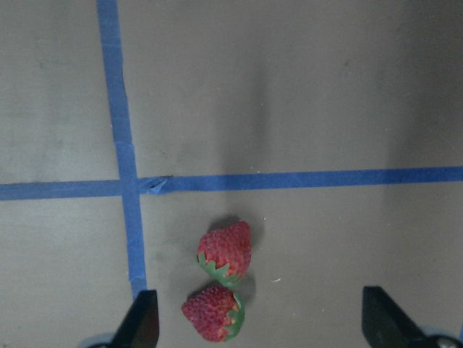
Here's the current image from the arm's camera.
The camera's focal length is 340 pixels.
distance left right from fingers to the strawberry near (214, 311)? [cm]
For the fingers to line up with the strawberry near (214, 311), the hand should shift 2.3 cm left.
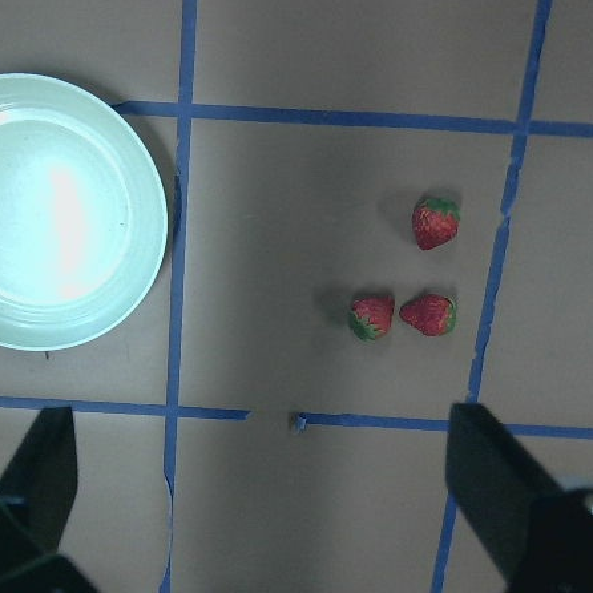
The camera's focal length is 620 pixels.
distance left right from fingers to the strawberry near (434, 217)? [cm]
For the fingers to line up with the strawberry near (434, 217), the hand should shift 13.2 cm right.
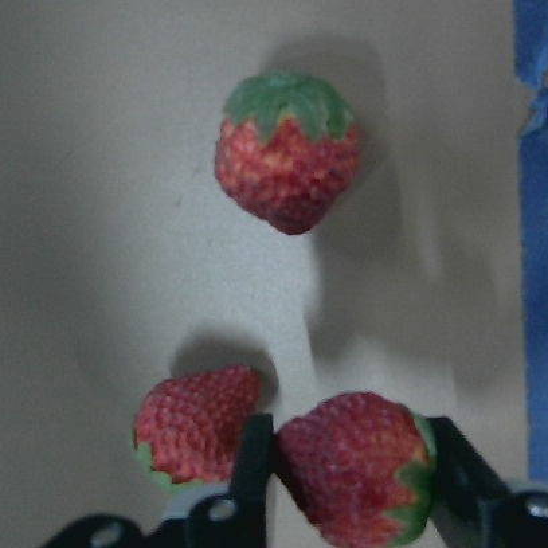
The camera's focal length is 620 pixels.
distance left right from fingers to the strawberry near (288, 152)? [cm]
For the fingers to line up with the strawberry near (288, 152), the hand should shift 1.5 cm left.
